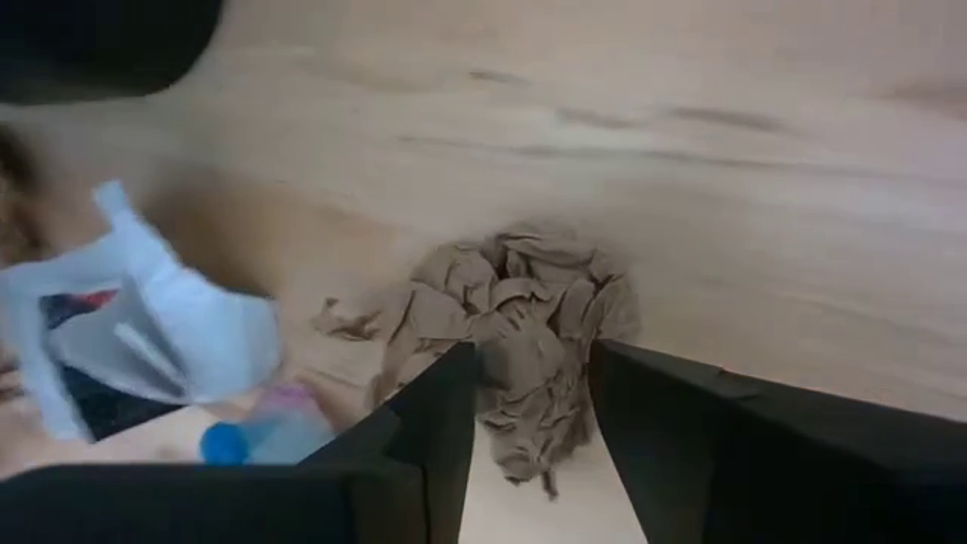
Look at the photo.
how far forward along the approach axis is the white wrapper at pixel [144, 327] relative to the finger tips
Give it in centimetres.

Estimated 3.2 cm.

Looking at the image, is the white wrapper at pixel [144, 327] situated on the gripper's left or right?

For the white wrapper at pixel [144, 327], it's left.

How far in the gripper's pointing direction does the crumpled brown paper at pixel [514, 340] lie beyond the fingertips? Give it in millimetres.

Approx. 6 mm.

